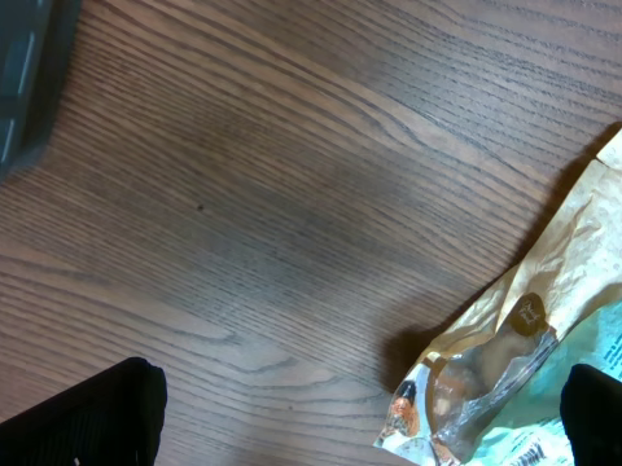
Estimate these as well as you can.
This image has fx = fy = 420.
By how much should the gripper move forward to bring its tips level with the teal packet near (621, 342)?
85 mm
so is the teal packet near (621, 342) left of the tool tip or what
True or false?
false
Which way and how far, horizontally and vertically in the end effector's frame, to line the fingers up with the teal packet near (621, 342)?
right by 126 mm, down by 62 mm
